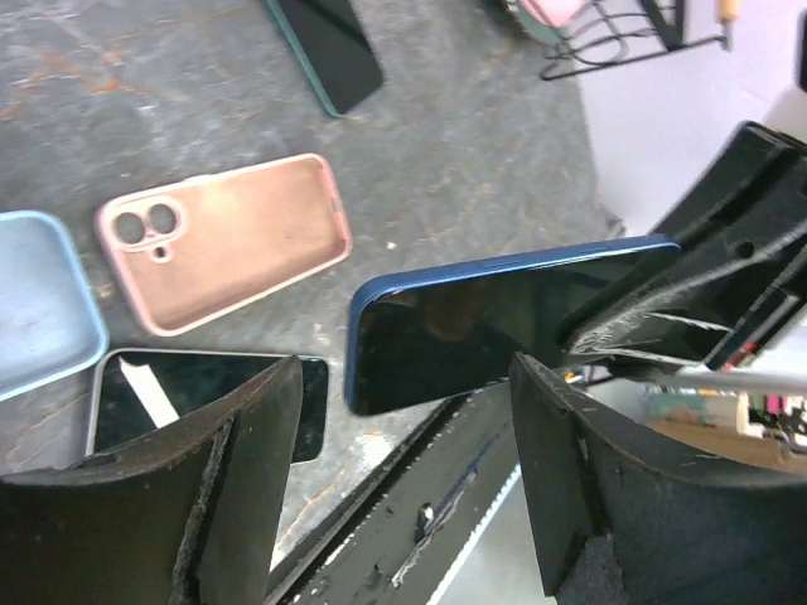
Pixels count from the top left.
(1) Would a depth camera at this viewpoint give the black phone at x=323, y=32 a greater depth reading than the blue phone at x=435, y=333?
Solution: yes
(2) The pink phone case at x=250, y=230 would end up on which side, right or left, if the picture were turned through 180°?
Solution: right
